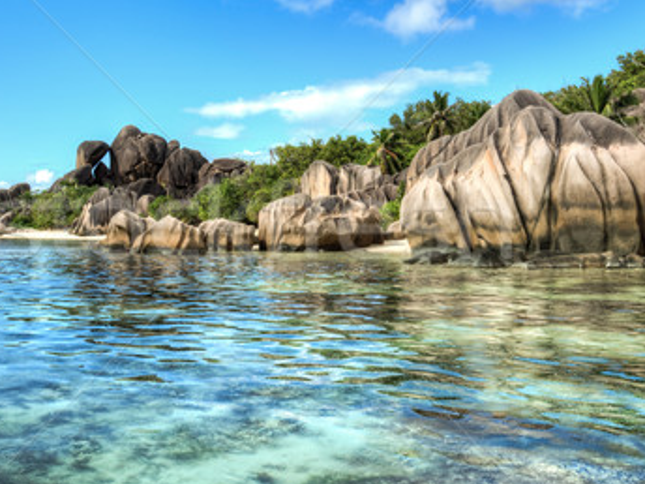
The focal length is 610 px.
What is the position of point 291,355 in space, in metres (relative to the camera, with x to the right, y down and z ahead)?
(-0.35, 1.21, 6.52)

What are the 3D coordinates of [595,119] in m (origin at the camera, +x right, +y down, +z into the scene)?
(9.13, -4.18, 21.71)

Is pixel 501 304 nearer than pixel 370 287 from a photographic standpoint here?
Yes

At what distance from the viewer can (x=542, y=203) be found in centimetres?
2063

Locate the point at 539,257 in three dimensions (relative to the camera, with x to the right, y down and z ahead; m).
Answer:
(6.63, 0.48, 19.83)

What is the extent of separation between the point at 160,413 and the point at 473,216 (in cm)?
1826

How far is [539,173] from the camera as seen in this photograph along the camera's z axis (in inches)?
813

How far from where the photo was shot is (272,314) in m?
9.68

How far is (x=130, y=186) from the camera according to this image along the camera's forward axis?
252 ft

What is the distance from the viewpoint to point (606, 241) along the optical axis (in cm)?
2061

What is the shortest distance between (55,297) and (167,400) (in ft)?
27.3

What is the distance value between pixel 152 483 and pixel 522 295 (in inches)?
397

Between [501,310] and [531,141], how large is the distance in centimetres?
1270

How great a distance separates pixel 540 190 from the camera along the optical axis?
67.6 ft

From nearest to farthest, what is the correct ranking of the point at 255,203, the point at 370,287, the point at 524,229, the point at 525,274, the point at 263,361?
the point at 263,361 → the point at 370,287 → the point at 525,274 → the point at 524,229 → the point at 255,203

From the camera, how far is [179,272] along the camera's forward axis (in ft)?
59.6

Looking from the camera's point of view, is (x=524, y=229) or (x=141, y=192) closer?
(x=524, y=229)

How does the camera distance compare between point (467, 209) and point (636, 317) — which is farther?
point (467, 209)

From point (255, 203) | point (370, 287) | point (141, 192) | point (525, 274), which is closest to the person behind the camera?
point (370, 287)

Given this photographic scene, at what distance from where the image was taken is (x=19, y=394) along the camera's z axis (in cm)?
475

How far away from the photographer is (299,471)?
335cm

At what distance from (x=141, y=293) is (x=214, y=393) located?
8342 mm

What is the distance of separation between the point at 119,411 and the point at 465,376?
3046 mm
